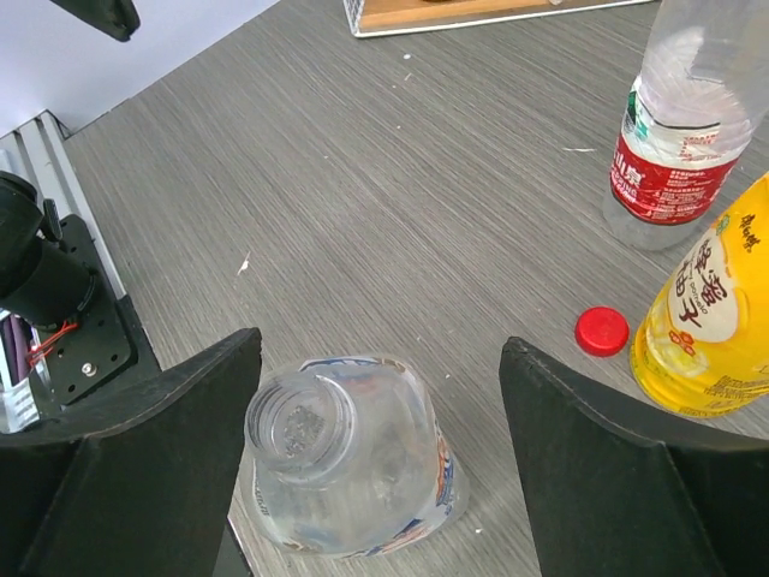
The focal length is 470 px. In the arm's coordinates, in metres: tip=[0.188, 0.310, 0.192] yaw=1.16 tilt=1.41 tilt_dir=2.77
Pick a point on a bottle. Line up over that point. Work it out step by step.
Bottle: pixel (698, 102)
Spot straight below the gripper: (389, 363)
Offset right in the picture ≈ 0.140 m
Offset up in the picture ≈ 0.121 m
Picture right, in the arm's axes = (cos(yaw), sin(yaw)) = (cos(1.16), sin(1.16)) = (0.399, 0.917)
Picture up, in the arm's axes = (-sin(yaw), cos(yaw)) = (-0.917, 0.399)
Move = offset right × picture right + offset up × picture up = 0.140 × (0.399, 0.917) + 0.121 × (-0.917, 0.399) = (-0.055, 0.177) m
New position = tip + move = (0.188, 0.310) + (-0.055, 0.177) = (0.133, 0.487) m
Distance to move = √((-0.055)² + 0.177²) = 0.185 m
Already lined up (within 0.02 m)? 0.185 ≥ 0.02, so no
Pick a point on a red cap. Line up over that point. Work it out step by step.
Red cap: pixel (602, 331)
Spot straight below the gripper: (389, 363)
Offset right in the picture ≈ 0.105 m
Offset up in the picture ≈ 0.067 m
Picture right, in the arm's axes = (cos(yaw), sin(yaw)) = (cos(1.16), sin(1.16)) = (0.399, 0.917)
Picture up, in the arm's axes = (-sin(yaw), cos(yaw)) = (-0.917, 0.399)
Move = offset right × picture right + offset up × picture up = 0.105 × (0.399, 0.917) + 0.067 × (-0.917, 0.399) = (-0.020, 0.123) m
New position = tip + move = (0.188, 0.310) + (-0.020, 0.123) = (0.168, 0.433) m
Distance to move = √((-0.020)² + 0.123²) = 0.125 m
Already lined up (within 0.02 m)? 0.125 ≥ 0.02, so no
